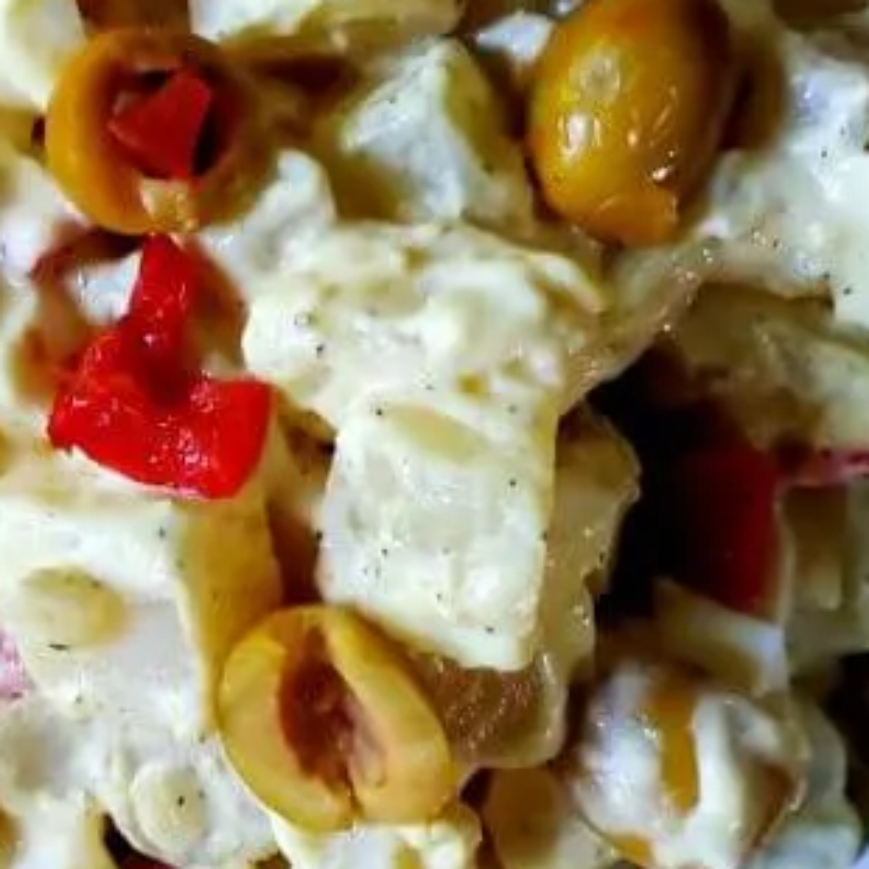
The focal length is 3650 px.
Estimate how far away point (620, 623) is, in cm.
30.3
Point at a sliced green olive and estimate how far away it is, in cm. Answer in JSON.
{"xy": [632, 107], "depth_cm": 28.2}
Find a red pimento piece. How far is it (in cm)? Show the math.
Position in the image: (161, 391)
Opposite edges: (144, 245), (189, 497)
Size in pixels = sqrt((189 - 144)^2 + (497 - 245)^2) = 256 px
Physical size: about 2.0 cm
Depth = focal length * physical size / size in pixels = 3650 * 2.0 / 256 = 28.5 cm
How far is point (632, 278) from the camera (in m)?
0.292
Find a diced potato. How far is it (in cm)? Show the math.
Position in the image: (430, 419)
Opposite edges: (402, 228), (469, 665)
Size in pixels = sqrt((469 - 402)^2 + (665 - 228)^2) = 442 px
Physical size: about 3.4 cm
Depth = focal length * physical size / size in pixels = 3650 * 3.4 / 442 = 28.1 cm
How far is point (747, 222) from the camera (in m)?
0.292
